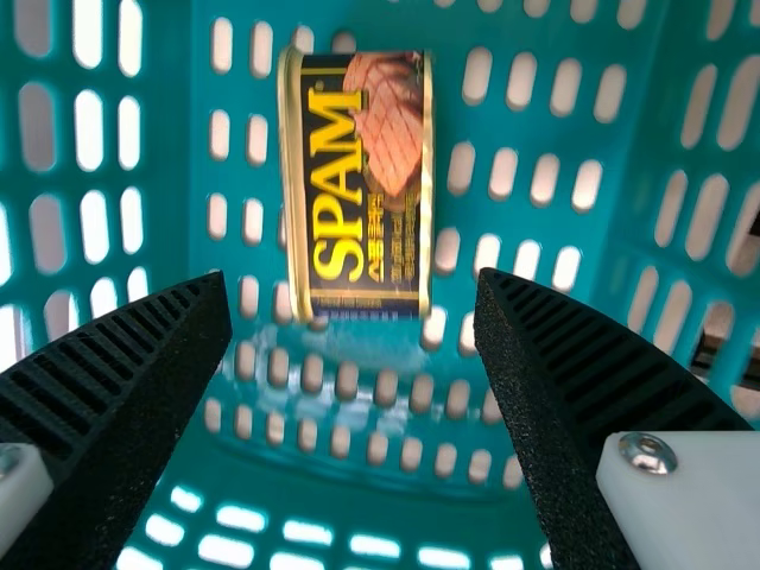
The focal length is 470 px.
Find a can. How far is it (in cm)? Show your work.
Pixel: (355, 183)
Edges: (353, 53), (364, 316)
Span in pixels = √((364 − 353)² + (316 − 53)²) = 263 px
True span ≈ 8.8 cm
Depth = focal length × true span / span in pixels = 470 × 8.8 / 263 = 15.7 cm
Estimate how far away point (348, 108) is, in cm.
15.0
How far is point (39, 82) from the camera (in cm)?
14.2
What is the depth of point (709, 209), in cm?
14.8
